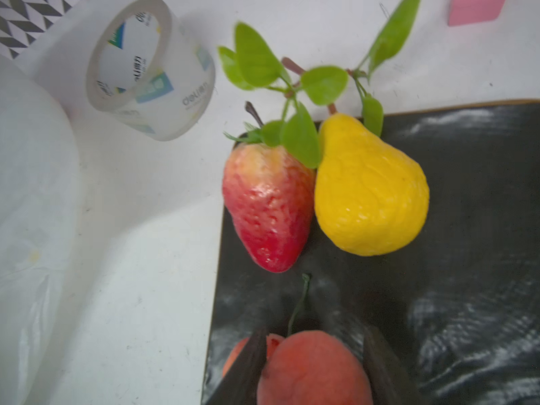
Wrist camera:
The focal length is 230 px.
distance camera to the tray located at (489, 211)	108 mm
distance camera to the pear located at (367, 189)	87 mm
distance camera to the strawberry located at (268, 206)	119 mm
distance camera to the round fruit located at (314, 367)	70 mm
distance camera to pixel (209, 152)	218 mm
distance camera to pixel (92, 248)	265 mm
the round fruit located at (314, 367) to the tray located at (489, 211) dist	120 mm
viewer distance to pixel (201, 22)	268 mm
